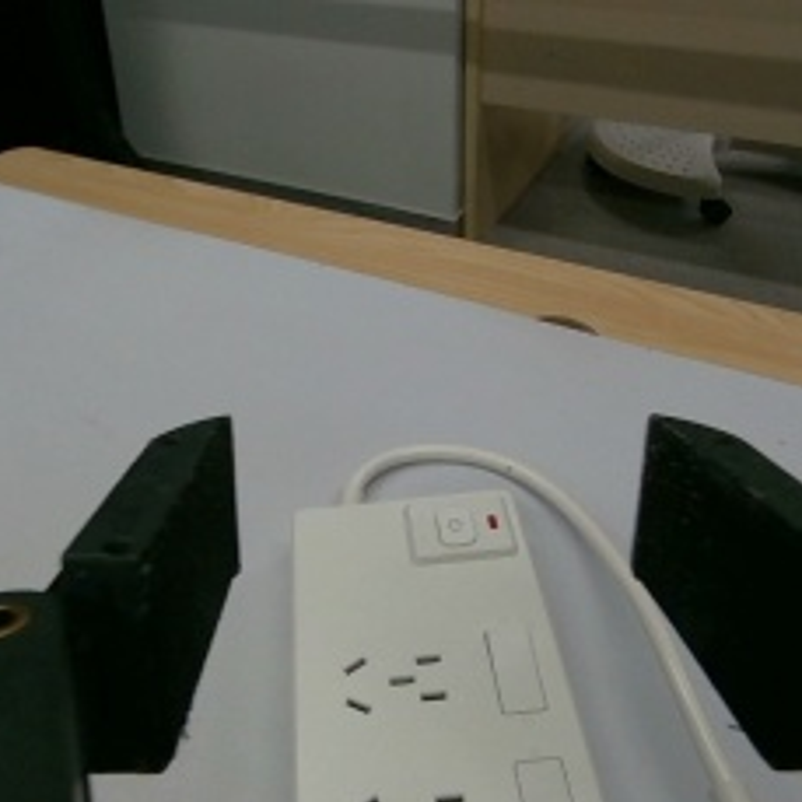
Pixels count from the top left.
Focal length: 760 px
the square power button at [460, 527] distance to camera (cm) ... 27.8
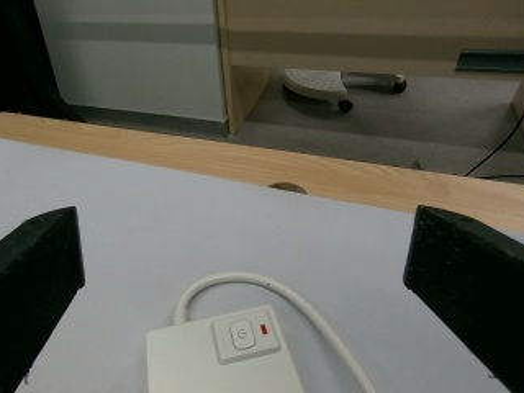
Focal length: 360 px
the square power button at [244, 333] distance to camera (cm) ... 21.7
